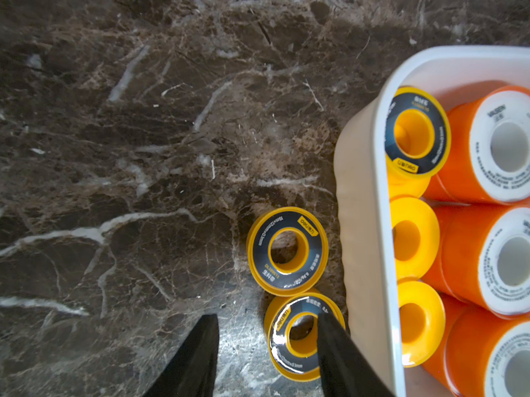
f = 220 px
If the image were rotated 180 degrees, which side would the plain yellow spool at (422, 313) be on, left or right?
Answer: Left.
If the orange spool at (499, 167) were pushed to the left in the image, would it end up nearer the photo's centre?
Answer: Yes.
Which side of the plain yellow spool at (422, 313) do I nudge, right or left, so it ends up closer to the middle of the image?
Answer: Right.
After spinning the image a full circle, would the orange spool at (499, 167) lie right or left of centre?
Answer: Right.
